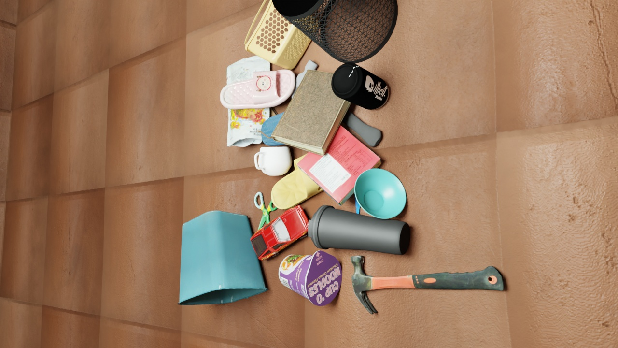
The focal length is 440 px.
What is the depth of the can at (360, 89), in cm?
101.4
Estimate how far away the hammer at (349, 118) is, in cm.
112.6
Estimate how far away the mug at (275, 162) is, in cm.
117.5
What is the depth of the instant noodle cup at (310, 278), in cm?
108.5
